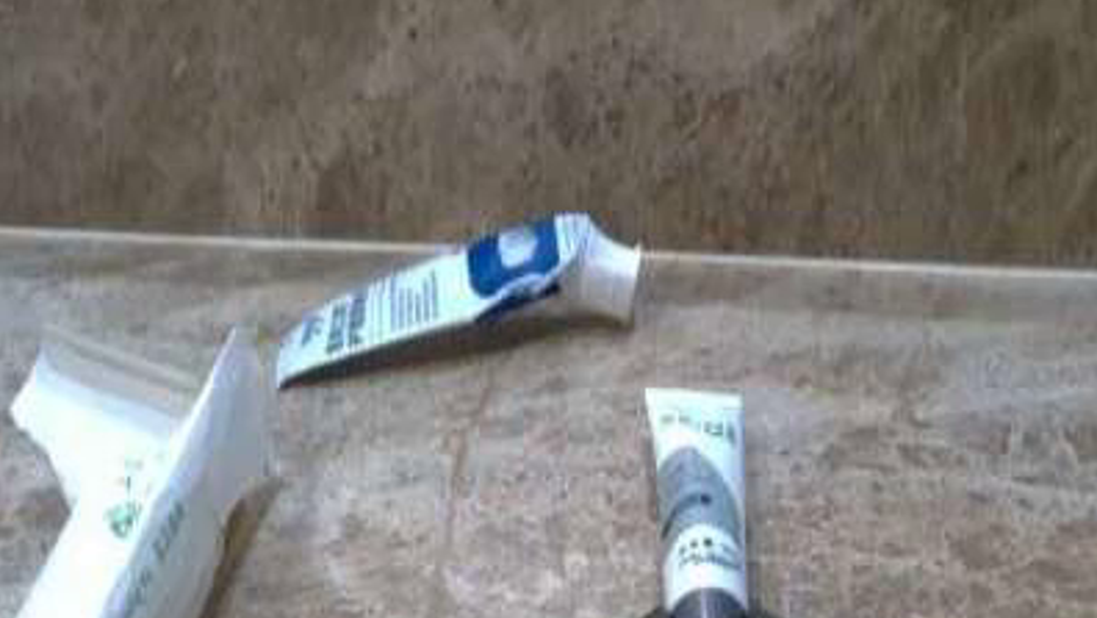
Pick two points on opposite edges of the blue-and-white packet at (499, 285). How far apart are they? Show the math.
Actual span ≈ 14.5 cm
Edge pixels: (301, 321), (641, 260)
Span in pixels = √((641 - 301)² + (321 - 260)²) = 345 px
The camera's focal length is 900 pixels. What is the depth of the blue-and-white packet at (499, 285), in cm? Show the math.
Depth = focal length · actual span / span in pixels = 900 · 14.5 / 345 = 37.8 cm
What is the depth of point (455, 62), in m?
0.45
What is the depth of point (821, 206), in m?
0.43
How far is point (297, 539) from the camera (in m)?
0.28
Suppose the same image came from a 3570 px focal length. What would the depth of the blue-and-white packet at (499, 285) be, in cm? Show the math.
Depth = focal length · actual span / span in pixels = 3570 · 14.5 / 345 = 150.0 cm
